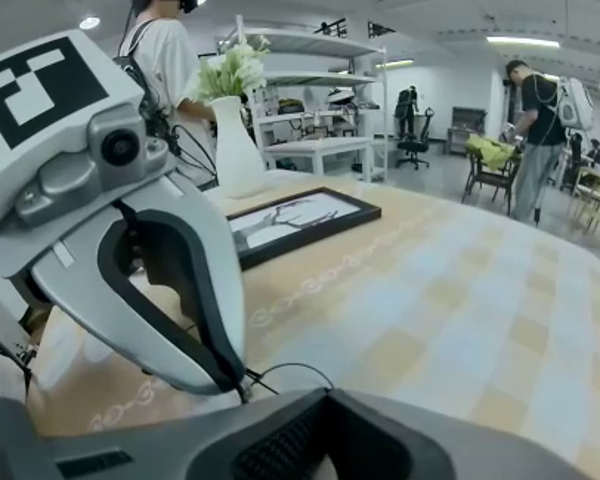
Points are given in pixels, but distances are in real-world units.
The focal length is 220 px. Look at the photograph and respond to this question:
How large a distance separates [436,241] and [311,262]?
14.1cm

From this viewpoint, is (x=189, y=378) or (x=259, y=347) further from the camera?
(x=259, y=347)

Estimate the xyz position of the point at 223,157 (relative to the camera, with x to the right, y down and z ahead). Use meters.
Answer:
(-0.161, -0.175, 0.463)

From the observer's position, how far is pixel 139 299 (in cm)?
9.0

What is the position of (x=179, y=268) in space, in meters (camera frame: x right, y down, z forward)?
(-0.072, 0.015, 0.127)

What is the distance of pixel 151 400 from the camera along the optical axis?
0.379 ft

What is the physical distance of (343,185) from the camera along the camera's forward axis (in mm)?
452

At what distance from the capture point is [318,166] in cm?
153.8

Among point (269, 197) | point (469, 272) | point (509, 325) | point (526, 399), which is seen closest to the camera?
point (526, 399)

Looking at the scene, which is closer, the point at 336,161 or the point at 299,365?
the point at 299,365

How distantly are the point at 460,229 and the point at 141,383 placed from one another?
353 millimetres

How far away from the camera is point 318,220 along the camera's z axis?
0.945 feet

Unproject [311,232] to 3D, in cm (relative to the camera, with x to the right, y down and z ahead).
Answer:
(1.3, -0.9, 25.8)

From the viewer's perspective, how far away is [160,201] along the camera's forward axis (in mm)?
114

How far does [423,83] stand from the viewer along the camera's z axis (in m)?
4.439

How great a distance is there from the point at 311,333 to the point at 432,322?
87 millimetres

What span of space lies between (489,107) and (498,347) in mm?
6288

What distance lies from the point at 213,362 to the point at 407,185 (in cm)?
348.2

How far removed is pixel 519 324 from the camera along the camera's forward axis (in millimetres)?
106

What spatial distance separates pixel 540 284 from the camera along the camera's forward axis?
12.9 centimetres

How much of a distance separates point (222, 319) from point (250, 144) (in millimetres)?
445

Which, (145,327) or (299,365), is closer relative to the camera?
(145,327)

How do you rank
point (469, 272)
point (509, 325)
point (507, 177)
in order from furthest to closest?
point (507, 177)
point (469, 272)
point (509, 325)
